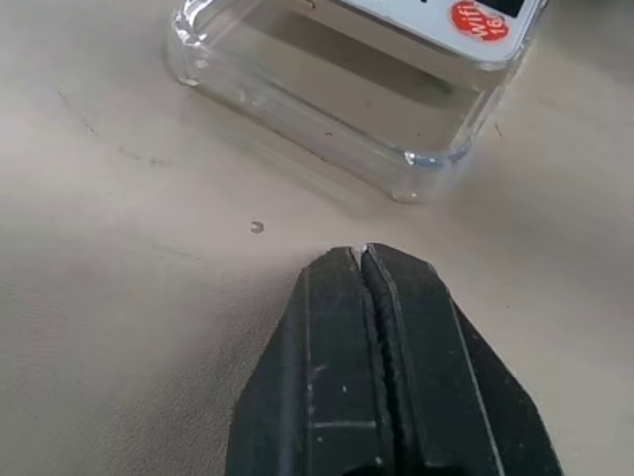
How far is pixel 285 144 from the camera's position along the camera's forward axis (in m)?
0.11

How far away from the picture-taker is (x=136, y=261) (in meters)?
0.09

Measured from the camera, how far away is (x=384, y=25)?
0.11 meters

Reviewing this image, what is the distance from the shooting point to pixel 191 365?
86 millimetres

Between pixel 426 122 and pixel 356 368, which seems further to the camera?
pixel 426 122

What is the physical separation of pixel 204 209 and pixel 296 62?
3.6cm

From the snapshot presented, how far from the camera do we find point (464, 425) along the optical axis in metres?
0.06

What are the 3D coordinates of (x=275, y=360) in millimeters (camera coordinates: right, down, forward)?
(-5, 14, 75)

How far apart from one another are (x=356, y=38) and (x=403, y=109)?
15 mm

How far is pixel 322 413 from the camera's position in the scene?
0.06 metres

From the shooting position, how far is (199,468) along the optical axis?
7.9 centimetres

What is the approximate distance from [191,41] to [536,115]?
6.5cm

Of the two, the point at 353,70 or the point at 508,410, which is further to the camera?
the point at 353,70

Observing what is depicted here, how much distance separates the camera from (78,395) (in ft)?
0.27

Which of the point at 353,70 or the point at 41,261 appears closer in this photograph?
the point at 41,261

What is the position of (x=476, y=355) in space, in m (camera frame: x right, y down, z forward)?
(0.018, 0.013, 0.072)

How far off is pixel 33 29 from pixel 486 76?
8.0 centimetres

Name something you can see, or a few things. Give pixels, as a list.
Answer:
- clear plastic phone case (319, 78)
